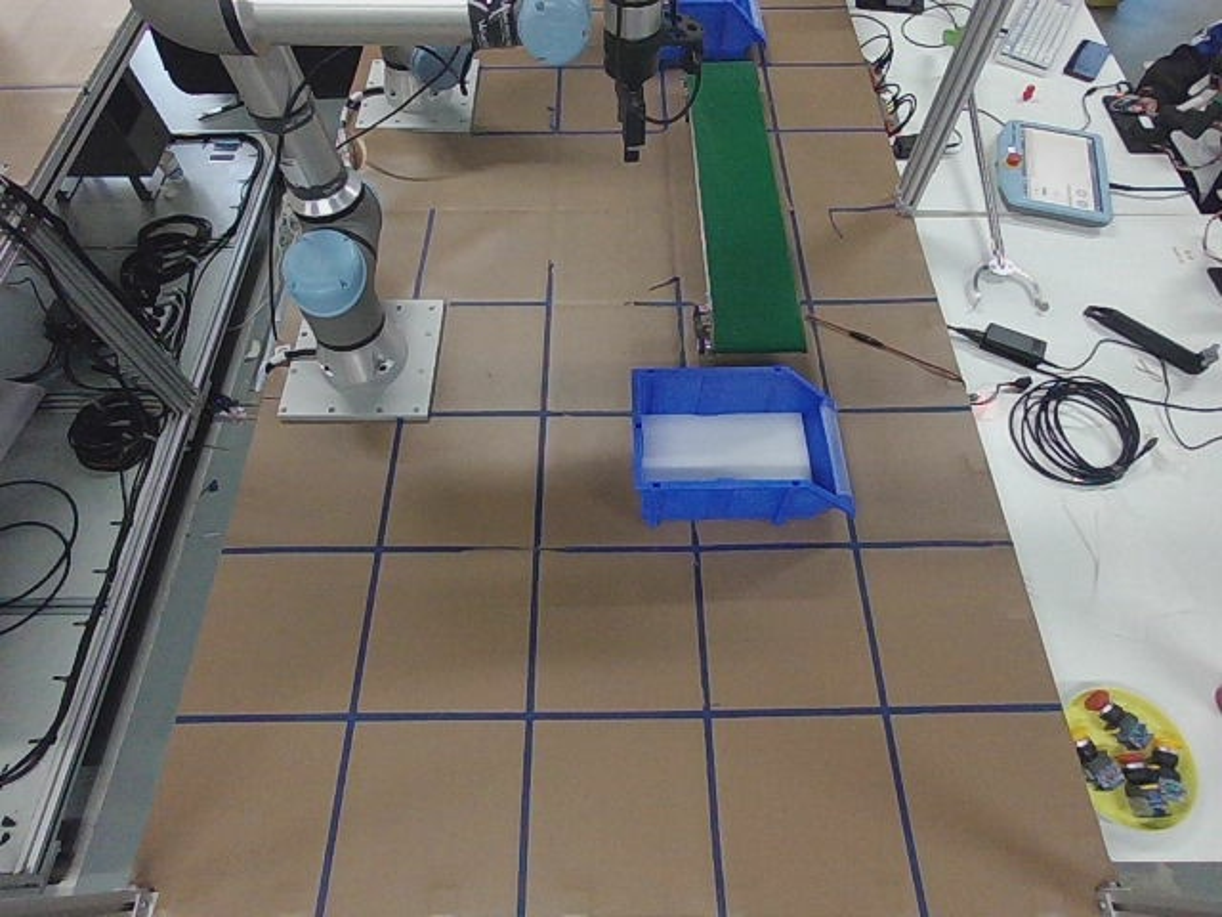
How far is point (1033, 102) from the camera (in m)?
1.698
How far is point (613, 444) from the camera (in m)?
1.151
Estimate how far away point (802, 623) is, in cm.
100.2
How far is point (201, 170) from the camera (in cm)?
244.9
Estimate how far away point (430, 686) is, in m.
0.966
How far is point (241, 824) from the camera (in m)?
0.883
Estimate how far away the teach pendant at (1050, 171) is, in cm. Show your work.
Physical span: about 23.0 cm
Opposite edges: (995, 161), (1106, 181)
Span in the image = sqrt((1106 - 995)^2 + (181 - 161)^2) = 113 px
Focal length: about 700 px
Distance = focal length * physical span / span in the image = 700 * 23.0 / 113 = 142.5 cm
